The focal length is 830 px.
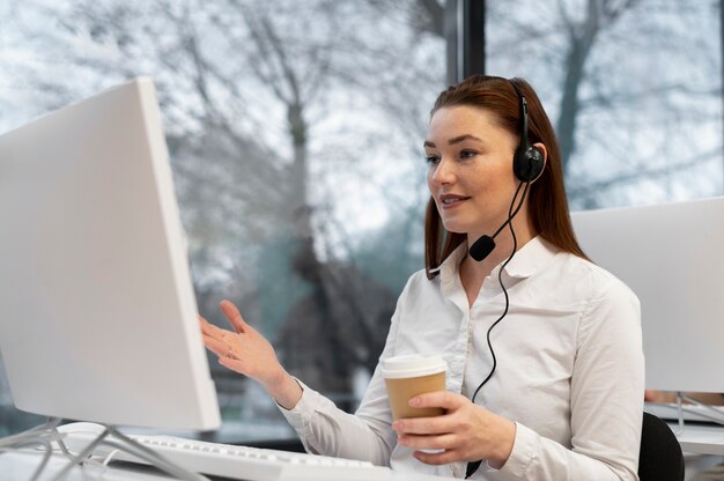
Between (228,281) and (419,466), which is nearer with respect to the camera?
(419,466)

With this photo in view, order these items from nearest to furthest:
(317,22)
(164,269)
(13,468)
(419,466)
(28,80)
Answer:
(164,269)
(13,468)
(419,466)
(28,80)
(317,22)

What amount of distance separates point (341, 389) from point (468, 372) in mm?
1286

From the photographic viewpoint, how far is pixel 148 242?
0.85 m

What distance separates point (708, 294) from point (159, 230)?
1.27m

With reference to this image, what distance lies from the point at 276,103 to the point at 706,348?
1.57 meters

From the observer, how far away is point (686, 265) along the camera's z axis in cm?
173

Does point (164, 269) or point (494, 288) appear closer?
point (164, 269)

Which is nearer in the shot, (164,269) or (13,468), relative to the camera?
(164,269)

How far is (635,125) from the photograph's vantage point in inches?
127

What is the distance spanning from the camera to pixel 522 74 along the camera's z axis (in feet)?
10.3

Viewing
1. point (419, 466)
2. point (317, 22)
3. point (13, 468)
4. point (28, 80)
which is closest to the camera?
point (13, 468)

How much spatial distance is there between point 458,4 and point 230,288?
1.37m

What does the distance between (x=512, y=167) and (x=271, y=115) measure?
132 cm

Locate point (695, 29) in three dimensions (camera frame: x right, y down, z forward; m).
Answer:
(1.33, -0.84, 3.34)

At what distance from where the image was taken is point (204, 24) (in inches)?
103

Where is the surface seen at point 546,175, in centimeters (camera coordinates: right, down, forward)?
(36, -13, 163)

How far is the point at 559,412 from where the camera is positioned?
4.67ft

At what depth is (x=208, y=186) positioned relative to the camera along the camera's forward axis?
261cm

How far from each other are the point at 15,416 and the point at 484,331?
1452mm

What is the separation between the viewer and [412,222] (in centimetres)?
297

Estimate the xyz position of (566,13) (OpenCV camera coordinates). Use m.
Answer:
(0.78, -0.87, 3.18)

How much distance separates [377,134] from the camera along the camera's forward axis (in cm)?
292
